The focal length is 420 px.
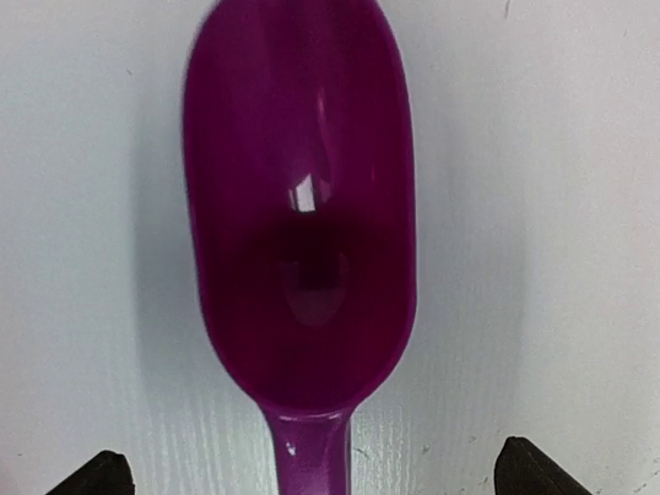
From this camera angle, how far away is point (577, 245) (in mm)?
153

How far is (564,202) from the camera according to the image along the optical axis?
0.153 meters

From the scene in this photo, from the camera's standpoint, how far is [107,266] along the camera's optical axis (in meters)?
0.149

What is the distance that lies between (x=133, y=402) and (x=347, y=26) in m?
0.171

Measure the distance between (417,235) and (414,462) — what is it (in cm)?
9.0

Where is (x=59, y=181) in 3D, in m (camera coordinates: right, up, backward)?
(-0.111, 0.028, -0.148)

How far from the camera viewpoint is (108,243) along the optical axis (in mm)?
149

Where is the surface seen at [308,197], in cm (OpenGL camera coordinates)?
(-0.7, 1.7, -14.3)

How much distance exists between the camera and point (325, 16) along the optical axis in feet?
0.477

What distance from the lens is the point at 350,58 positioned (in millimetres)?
146

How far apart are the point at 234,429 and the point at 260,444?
0.038 feet

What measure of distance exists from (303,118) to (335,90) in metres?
0.016

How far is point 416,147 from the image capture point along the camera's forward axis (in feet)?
0.495

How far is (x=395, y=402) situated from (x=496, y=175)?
0.094 m

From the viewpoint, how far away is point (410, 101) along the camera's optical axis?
151 mm

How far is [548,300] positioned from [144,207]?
16.2 centimetres

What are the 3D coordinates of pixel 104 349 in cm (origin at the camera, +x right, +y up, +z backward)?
(-9.0, -4.1, -14.9)

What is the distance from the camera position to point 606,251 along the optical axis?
15.4 cm
